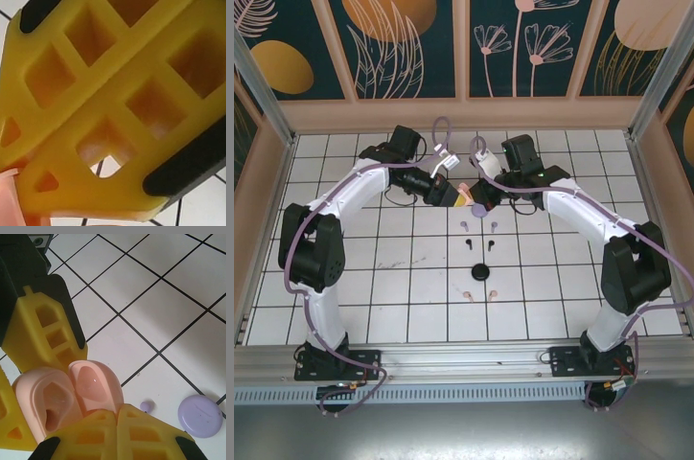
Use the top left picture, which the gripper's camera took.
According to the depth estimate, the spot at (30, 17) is 8.8 centimeters from the camera.
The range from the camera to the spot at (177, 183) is 7.5 centimeters.
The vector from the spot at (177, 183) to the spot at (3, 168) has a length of 3.7 centimeters.
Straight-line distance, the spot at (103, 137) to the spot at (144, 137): 1.3 centimeters.
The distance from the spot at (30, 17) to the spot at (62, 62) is 1.2 centimeters.
